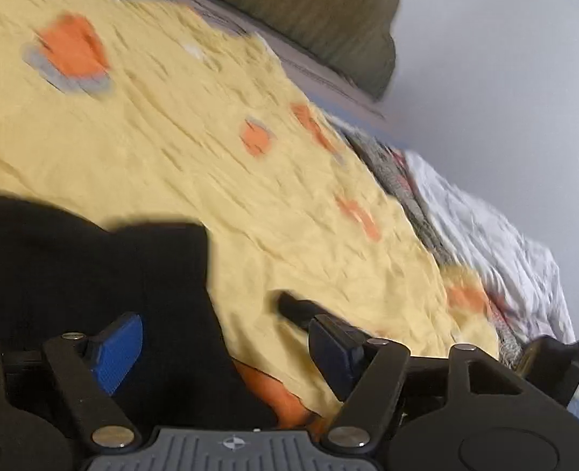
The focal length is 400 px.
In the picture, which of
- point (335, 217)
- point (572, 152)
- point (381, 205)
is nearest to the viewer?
point (335, 217)

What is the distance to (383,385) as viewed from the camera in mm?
82

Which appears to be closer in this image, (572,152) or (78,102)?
(78,102)

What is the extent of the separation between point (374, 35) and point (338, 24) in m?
0.239

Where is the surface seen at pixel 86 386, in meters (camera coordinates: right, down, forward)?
(-0.041, 0.032, 0.072)

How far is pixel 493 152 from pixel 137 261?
177.3 centimetres

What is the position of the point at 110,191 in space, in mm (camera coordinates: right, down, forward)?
(-132, -33, 274)

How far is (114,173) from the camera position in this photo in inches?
11.47

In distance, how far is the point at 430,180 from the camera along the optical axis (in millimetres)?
1153

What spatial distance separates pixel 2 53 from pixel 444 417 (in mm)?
417

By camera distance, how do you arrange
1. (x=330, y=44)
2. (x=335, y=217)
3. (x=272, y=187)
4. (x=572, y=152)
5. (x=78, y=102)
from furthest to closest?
(x=330, y=44), (x=572, y=152), (x=335, y=217), (x=272, y=187), (x=78, y=102)

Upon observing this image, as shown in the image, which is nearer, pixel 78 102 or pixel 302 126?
pixel 78 102

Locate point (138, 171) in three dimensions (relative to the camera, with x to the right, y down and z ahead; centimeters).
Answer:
(-12.5, -5.4, 31.4)

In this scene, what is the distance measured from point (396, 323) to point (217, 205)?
0.797 ft

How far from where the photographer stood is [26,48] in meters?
0.306

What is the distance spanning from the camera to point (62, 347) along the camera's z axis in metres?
0.086

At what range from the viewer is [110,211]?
0.862 ft

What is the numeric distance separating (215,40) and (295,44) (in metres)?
0.989

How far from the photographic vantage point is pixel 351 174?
28.26 inches

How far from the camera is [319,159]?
64.2cm

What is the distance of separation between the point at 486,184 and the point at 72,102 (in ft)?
5.608

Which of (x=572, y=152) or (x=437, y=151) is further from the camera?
(x=437, y=151)

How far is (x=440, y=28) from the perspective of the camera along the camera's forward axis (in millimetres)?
1754
